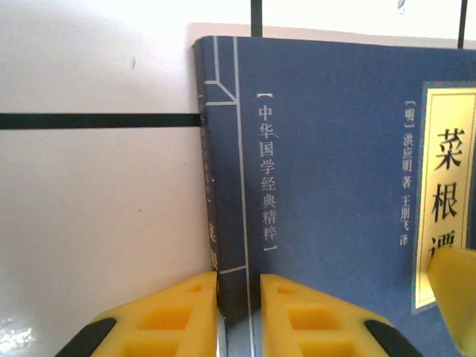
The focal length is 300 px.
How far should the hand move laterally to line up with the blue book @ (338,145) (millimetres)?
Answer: Close to 32 mm right.
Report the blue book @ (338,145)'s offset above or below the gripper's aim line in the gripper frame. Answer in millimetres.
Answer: Shift 40 mm up.
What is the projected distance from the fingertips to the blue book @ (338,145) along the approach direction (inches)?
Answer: Approximately 0.9 in.
